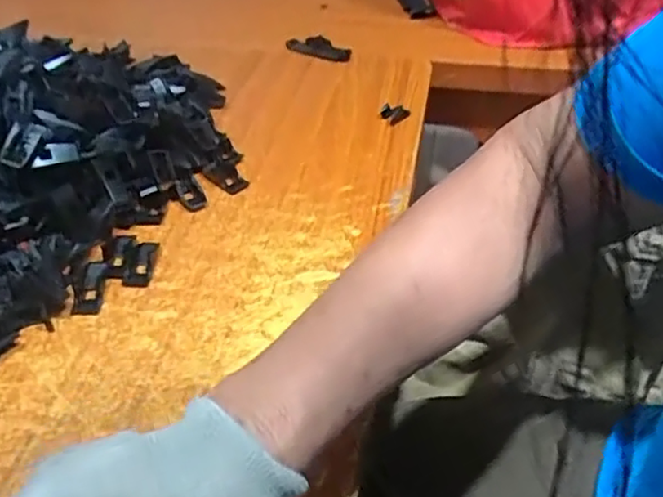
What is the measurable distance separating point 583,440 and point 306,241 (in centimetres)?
24.3

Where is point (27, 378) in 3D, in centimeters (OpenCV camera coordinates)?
(-17.6, 7.5, 37.9)

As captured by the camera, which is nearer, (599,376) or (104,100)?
(104,100)

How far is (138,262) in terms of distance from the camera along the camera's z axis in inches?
17.70

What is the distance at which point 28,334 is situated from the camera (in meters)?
0.405

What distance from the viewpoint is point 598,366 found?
0.547 m

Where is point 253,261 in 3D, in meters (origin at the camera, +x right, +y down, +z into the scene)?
(-0.054, 0.009, 0.456)

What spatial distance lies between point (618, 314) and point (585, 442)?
0.105 m

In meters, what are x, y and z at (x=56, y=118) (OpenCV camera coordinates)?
(-0.190, -0.090, 0.454)

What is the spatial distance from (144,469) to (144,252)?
23.8cm

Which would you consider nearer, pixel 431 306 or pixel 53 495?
pixel 53 495

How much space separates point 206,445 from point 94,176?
301mm

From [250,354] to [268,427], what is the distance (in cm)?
13.7

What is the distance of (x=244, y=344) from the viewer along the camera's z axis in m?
0.398

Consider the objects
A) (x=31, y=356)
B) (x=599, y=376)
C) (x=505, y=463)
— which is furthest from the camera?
(x=599, y=376)

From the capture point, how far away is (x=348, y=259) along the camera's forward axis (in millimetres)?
458

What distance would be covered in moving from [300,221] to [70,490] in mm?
292

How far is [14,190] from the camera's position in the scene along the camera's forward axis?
0.429m

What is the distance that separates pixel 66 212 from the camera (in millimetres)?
463

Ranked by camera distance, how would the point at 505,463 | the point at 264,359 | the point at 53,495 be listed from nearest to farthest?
the point at 53,495 < the point at 264,359 < the point at 505,463

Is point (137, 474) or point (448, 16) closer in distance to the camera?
point (137, 474)

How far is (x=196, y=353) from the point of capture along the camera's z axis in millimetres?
393

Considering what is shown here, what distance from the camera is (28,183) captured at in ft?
1.439
